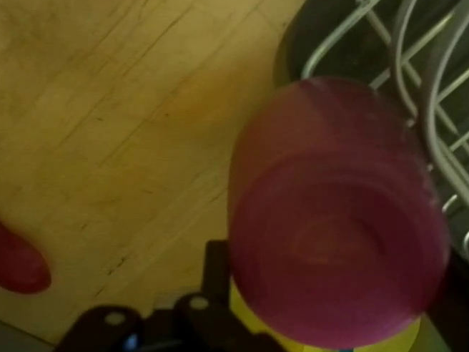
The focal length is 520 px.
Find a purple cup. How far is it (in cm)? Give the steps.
Pixel: (335, 205)
Edge pixels: (230, 250), (430, 179)
Apparent size = sqrt((430 - 230)**2 + (250 - 179)**2) = 212 px
Real size ~ 5.7 cm
Depth = focal length * real size / apparent size = 520 * 5.7 / 212 = 14.0 cm
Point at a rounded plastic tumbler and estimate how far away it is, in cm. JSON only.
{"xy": [335, 234], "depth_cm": 14.0}
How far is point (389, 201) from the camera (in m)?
0.135
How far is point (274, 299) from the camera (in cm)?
14.6
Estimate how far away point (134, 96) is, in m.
0.260
